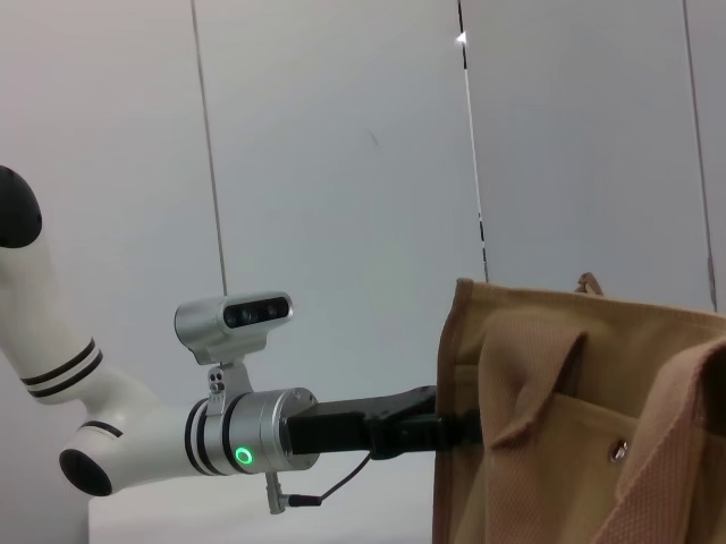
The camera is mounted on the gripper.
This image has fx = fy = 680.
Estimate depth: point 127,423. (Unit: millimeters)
Approximately 572 mm.
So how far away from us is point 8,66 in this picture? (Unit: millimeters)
Approximately 802 mm.
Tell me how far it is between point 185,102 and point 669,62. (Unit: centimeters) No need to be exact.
Approximately 57 cm.
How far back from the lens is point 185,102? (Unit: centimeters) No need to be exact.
Approximately 87 cm.
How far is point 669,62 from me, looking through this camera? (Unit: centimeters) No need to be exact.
Approximately 77 cm.
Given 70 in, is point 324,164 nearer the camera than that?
Yes.
